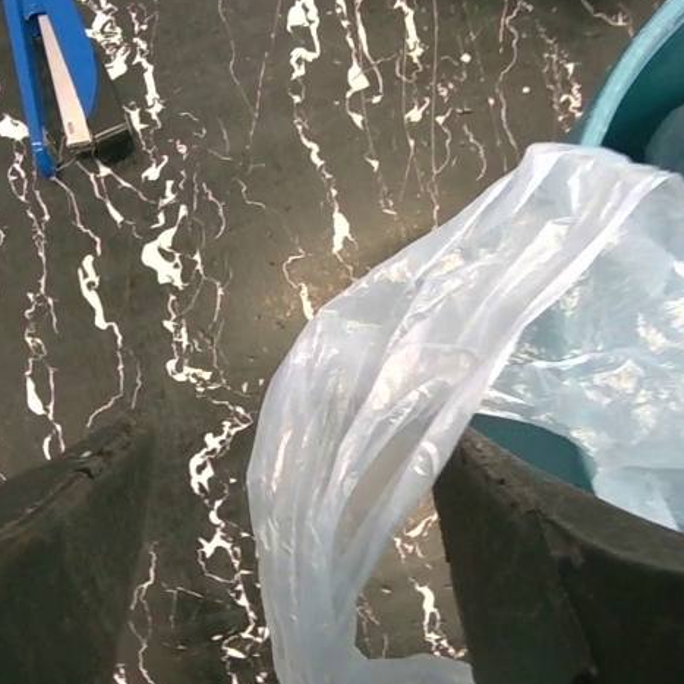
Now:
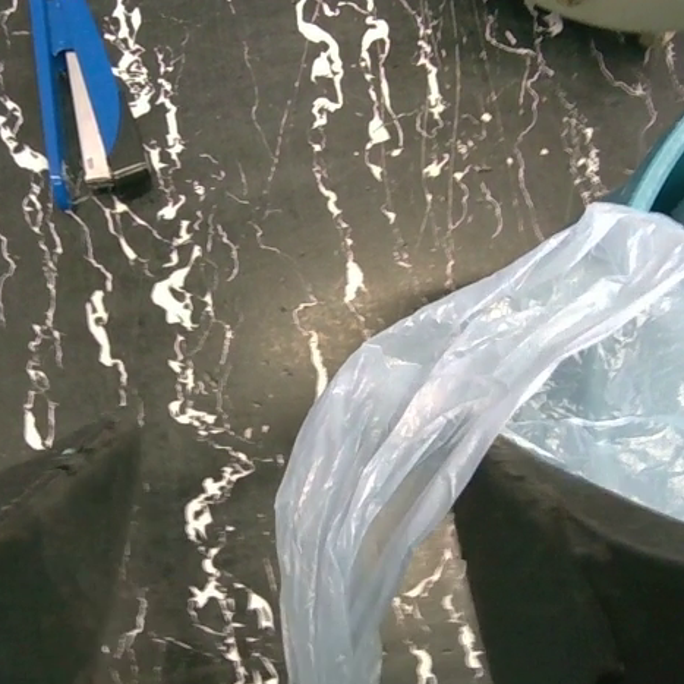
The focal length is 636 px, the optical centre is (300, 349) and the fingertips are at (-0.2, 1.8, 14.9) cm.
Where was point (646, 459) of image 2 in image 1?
[610, 393]
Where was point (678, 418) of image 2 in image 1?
[638, 349]
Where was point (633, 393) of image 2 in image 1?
[592, 329]
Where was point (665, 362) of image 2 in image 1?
[620, 295]
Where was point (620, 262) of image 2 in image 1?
[564, 203]
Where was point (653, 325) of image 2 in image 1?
[605, 260]
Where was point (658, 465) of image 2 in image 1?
[622, 397]
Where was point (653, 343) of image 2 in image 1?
[607, 278]
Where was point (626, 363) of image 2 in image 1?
[582, 301]
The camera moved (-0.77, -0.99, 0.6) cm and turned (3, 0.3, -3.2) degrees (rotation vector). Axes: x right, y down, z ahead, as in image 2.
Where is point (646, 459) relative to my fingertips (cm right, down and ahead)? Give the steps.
Match in image 1: (610, 393)
Lens distortion: small
Without the rotation = (610, 393) rotated by (-3, -0.3, 3.2) degrees = (604, 444)
Parallax in x = 604 - 646 = -42 px
Pixels from centre = 604 - 300 = 304 px
Depth = (focal length * move right - pixels from centre * move ahead) / parallax = (636 * (-0.77) - 304 * 0.6) / (-42) = (-489.72 - 182.4) / (-42) = -672.12 / (-42) = 16.0 cm
Right of the camera = (x - centre x) * depth / focal length = (646 - 300) * 16.0 / 636 = 8.7 cm
Down from the camera = (y - centre y) * depth / focal length = (459 - 349) * 16.0 / 636 = 2.8 cm
Offset = (right, down, depth) - fingertips = (8.7, 2.8, 16.0) - (-0.2, 1.8, 14.9) = (8.9, 1.0, 1.1) cm
Between the fingers? no
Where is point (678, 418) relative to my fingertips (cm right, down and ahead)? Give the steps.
Match in image 1: (638, 349)
Lens distortion: small
Without the rotation = (638, 349) rotated by (-3, -0.3, 3.2) degrees = (633, 401)
Parallax in x = 633 - 678 = -45 px
Pixels from centre = 633 - 300 = 333 px
Depth = (focal length * move right - pixels from centre * move ahead) / parallax = (636 * (-0.77) - 333 * 0.6) / (-45) = (-489.72 - 199.8) / (-45) = -689.52 / (-45) = 15.3 cm
Right of the camera = (x - centre x) * depth / focal length = (678 - 300) * 15.3 / 636 = 9.1 cm
Down from the camera = (y - centre y) * depth / focal length = (418 - 349) * 15.3 / 636 = 1.7 cm
Offset = (right, down, depth) - fingertips = (9.1, 1.7, 15.3) - (-0.2, 1.8, 14.9) = (9.3, -0.1, 0.4) cm
Between the fingers? no
